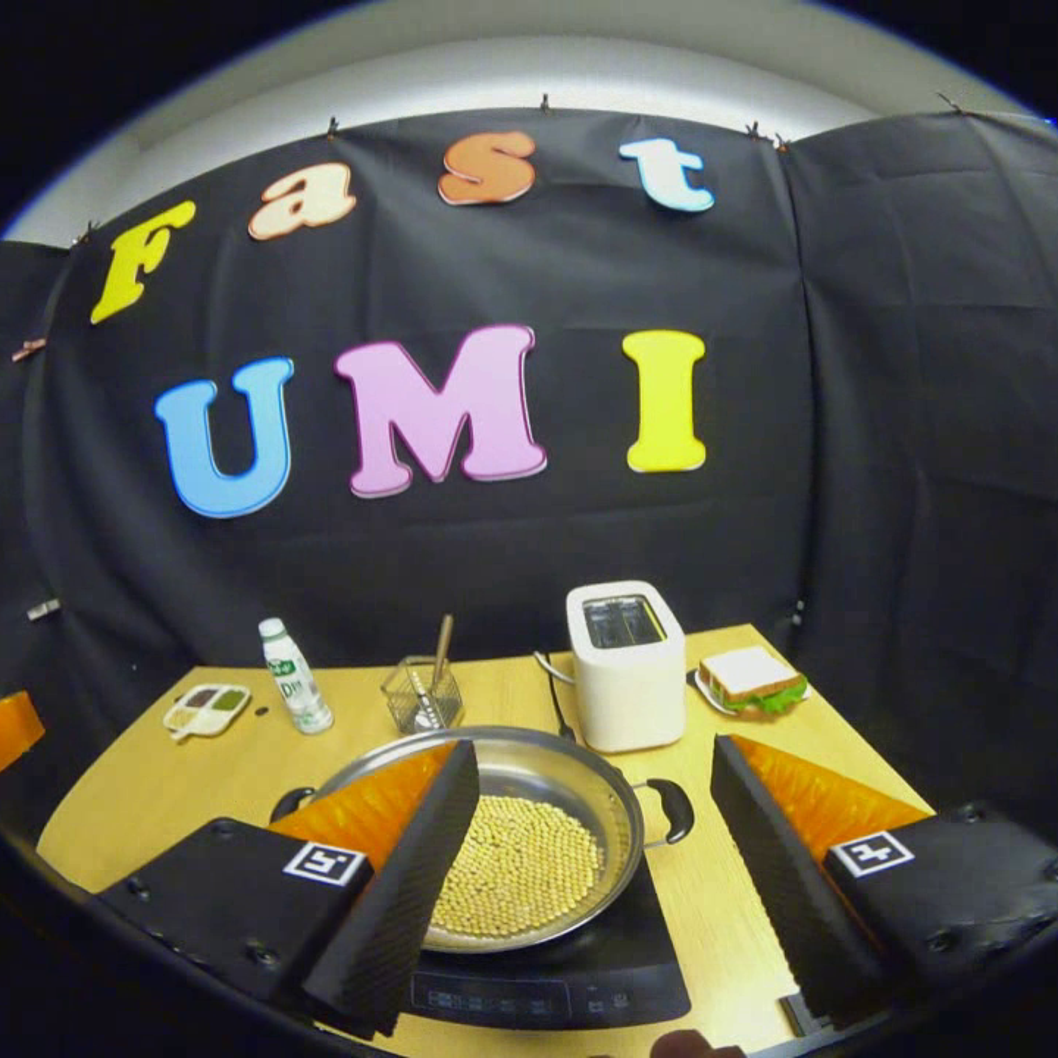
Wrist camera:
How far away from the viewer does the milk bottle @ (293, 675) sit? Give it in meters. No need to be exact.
~0.55 m
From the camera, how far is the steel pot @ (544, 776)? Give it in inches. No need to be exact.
~16 in
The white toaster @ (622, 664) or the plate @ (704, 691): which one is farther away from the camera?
The plate
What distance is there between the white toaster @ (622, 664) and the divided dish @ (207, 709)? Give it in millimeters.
~744 mm
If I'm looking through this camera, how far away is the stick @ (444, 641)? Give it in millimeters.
~641 mm
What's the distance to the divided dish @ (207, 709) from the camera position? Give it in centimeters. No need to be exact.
~58 cm
